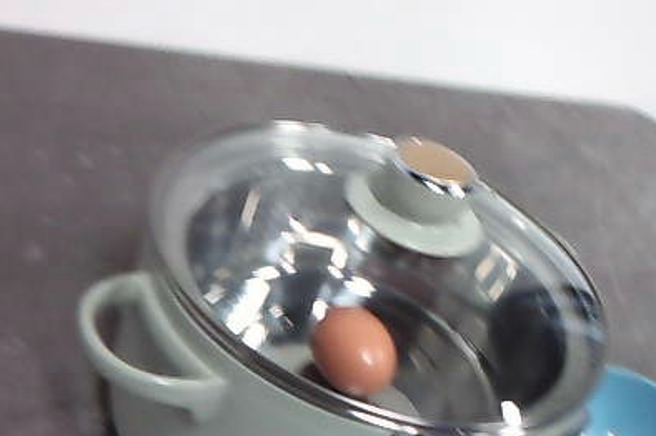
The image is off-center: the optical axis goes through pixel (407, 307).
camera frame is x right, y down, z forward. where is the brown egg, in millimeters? -27, 26, 401
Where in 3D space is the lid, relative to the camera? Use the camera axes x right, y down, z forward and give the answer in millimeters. -69, -49, 440
